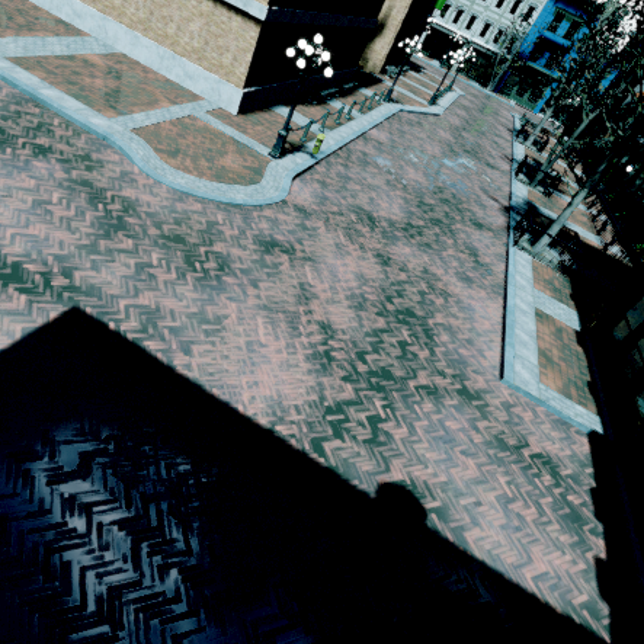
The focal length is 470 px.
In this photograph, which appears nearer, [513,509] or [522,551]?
[522,551]

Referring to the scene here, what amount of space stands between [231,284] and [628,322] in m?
10.3

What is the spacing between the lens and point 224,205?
11.5 metres

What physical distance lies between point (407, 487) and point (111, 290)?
592cm

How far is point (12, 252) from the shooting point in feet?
24.8

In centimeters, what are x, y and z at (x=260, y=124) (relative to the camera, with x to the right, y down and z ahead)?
(-222, -718, 1638)

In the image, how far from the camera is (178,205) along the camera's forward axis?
10.6m

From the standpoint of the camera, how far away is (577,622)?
278 inches

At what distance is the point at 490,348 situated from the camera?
458 inches

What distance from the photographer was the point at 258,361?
8120 millimetres

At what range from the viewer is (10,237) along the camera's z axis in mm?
7794

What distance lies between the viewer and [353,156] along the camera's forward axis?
59.6 feet

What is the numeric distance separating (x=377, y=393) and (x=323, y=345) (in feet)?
4.48

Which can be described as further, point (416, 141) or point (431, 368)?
point (416, 141)

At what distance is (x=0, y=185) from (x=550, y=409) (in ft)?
40.5

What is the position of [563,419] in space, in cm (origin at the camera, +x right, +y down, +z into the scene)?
(526, 210, 1065)

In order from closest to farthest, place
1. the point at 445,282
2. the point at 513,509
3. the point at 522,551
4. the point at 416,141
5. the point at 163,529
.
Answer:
the point at 163,529
the point at 522,551
the point at 513,509
the point at 445,282
the point at 416,141

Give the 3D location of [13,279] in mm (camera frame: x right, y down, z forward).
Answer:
(-4968, -686, 7189)

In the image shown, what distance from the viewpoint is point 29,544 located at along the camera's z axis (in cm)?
488

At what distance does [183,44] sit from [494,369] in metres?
14.6

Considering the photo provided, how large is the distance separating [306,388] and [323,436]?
37.1 inches

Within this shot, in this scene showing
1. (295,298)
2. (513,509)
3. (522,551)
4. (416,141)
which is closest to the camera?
(522,551)

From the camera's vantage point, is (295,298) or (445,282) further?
(445,282)
